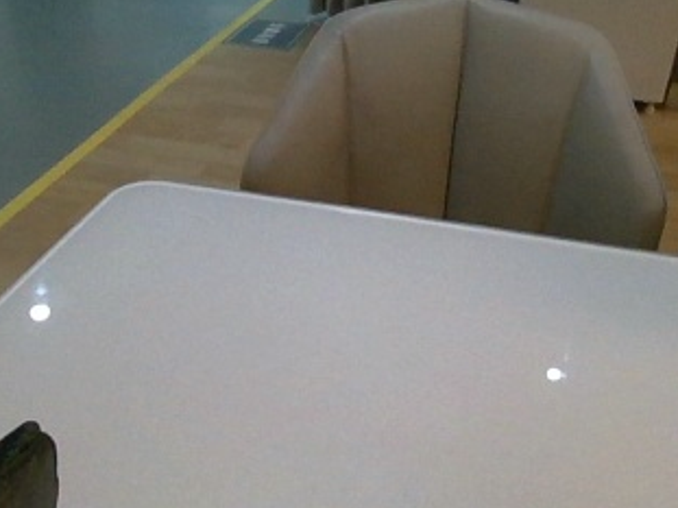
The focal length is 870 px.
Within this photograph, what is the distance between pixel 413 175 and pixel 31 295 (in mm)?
417

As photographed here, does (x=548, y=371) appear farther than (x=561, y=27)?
No

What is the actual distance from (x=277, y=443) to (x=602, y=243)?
1.473ft

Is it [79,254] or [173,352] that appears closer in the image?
[173,352]

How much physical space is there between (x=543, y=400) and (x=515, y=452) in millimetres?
65

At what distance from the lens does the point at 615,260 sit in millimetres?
849

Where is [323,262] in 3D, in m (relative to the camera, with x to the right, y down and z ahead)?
(-0.014, 0.008, 0.817)

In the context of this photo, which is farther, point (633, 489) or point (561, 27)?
point (561, 27)

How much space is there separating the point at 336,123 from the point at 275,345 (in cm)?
32.2

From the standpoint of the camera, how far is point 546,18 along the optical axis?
2.944 feet

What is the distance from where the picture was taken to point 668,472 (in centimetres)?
57.5

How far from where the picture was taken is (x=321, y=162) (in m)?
0.92

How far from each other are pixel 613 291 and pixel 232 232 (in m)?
0.36

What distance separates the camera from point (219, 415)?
606 mm

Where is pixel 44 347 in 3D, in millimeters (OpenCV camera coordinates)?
(-227, 72, 665)

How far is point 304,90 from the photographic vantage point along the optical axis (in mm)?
906

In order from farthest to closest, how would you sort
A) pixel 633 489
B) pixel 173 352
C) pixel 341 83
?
pixel 341 83 > pixel 173 352 > pixel 633 489

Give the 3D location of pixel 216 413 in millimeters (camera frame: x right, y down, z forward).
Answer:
(-86, 112, 608)

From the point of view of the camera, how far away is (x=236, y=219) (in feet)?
2.88

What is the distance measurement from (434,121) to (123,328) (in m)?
0.41

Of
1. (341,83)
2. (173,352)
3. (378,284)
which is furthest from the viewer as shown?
(341,83)

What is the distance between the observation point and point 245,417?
0.60 meters

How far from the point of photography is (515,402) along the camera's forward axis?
0.63m
